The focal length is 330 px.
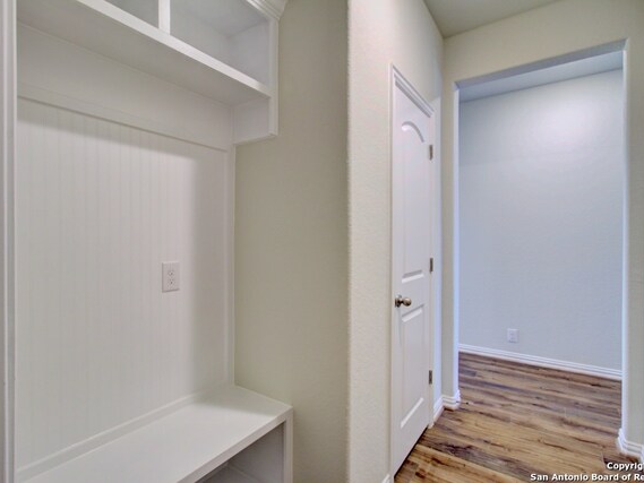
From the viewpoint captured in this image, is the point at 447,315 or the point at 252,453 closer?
the point at 252,453

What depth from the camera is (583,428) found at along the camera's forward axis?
2.18 m

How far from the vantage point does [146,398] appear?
4.52 feet

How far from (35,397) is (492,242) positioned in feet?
12.0

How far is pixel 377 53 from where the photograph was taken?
152 cm

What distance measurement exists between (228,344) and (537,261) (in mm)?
3020

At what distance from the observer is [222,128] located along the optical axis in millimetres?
1649

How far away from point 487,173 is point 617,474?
260cm

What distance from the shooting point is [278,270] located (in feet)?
5.05

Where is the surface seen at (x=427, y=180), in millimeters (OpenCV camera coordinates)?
(694, -403, 2166)

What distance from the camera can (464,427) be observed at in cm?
219

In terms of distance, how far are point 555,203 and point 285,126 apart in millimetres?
2893

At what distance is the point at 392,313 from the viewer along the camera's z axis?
164 cm

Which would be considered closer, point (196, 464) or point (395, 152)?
point (196, 464)

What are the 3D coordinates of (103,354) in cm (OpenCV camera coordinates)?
(-84, 43, 125)

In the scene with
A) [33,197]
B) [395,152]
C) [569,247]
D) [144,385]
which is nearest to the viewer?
[33,197]

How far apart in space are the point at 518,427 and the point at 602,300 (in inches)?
63.3

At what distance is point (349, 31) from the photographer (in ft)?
4.35

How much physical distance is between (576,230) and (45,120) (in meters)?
3.84

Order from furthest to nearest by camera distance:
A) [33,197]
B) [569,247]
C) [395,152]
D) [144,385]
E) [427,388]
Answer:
1. [569,247]
2. [427,388]
3. [395,152]
4. [144,385]
5. [33,197]

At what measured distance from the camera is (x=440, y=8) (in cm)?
216

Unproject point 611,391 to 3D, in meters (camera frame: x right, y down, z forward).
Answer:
(2.36, 1.23, 2.69)

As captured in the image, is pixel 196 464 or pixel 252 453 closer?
pixel 196 464
